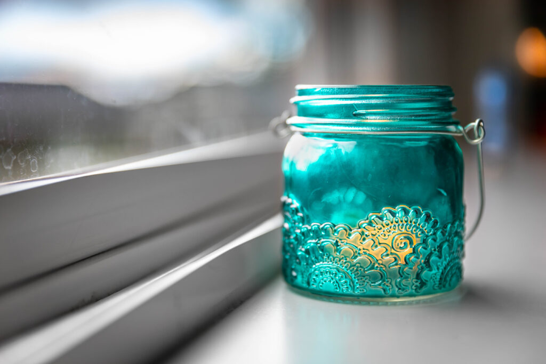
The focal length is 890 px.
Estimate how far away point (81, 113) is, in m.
0.36
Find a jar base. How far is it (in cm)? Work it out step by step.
Location: (385, 299)
Edge pixels: (287, 285), (458, 298)
Size in pixels = √((458 - 287)² + (298 - 285)²) = 171 px
Real size ≈ 7.4 cm
Distance = focal length × real size / size in pixels = 890 × 7.4 / 171 = 38.5 cm
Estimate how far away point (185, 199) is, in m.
0.41
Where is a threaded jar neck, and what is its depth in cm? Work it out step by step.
Location: (374, 106)
Edge pixels: (290, 100), (456, 109)
Size in pixels = √((456 - 290)² + (109 - 100)²) = 166 px
Real size ≈ 7.1 cm
Distance = focal length × real size / size in pixels = 890 × 7.1 / 166 = 38.1 cm
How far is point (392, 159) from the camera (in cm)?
37.2
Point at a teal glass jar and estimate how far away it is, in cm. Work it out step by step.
Location: (374, 192)
Edge pixels: (369, 300), (379, 86)
Size in pixels = √((379 - 369)² + (300 - 86)²) = 214 px
Real size ≈ 9.1 cm
Distance = focal length × real size / size in pixels = 890 × 9.1 / 214 = 37.8 cm
